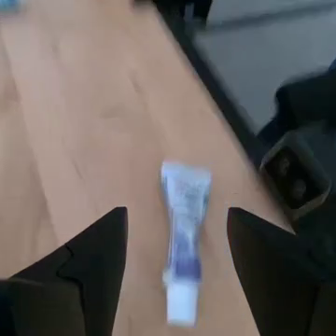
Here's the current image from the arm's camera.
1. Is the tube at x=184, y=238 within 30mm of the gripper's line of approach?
No
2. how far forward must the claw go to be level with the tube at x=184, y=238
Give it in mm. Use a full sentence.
Along where the gripper points, the separation between its tips and the tube at x=184, y=238 is 58mm.
